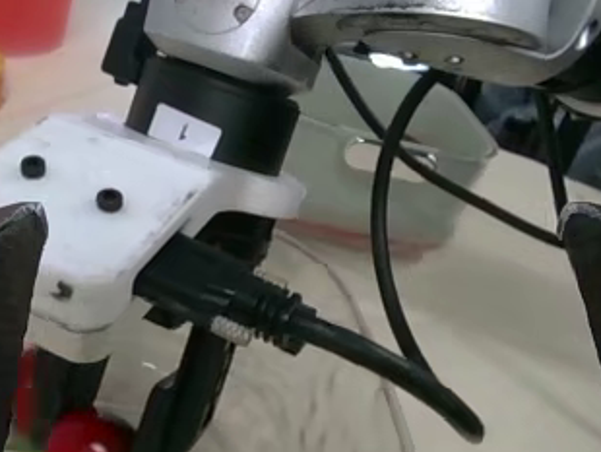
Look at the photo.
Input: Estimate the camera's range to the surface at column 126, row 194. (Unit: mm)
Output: 171 millimeters
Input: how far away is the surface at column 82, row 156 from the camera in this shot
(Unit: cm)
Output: 17.9 centimeters
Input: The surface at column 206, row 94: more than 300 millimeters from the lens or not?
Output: no
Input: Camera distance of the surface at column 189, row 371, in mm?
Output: 227 millimeters
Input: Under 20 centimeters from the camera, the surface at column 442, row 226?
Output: no
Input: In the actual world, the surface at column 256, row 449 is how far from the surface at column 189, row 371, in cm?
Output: 7.6 centimeters
